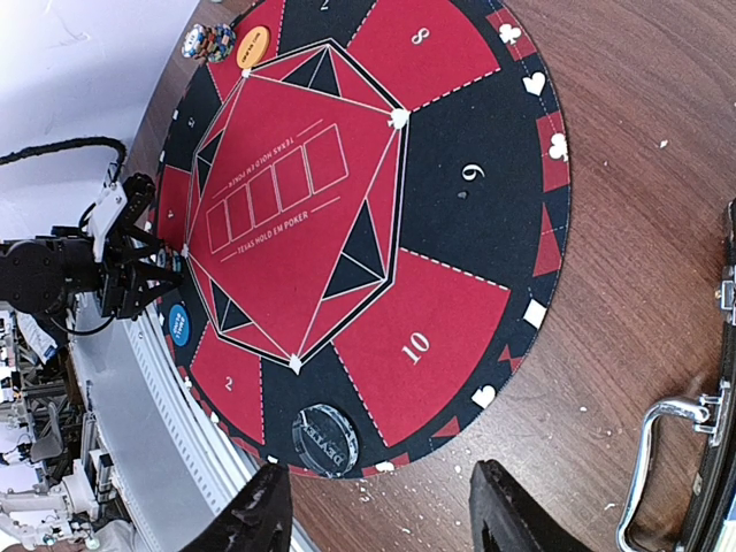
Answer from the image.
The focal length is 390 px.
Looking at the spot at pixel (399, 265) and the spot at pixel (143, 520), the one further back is the spot at pixel (143, 520).
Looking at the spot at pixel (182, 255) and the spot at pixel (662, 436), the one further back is the spot at pixel (182, 255).
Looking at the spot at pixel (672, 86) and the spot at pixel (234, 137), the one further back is the spot at pixel (234, 137).
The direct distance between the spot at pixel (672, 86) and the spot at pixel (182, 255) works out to 46.8 cm.
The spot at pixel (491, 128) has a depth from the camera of 21.5 cm.
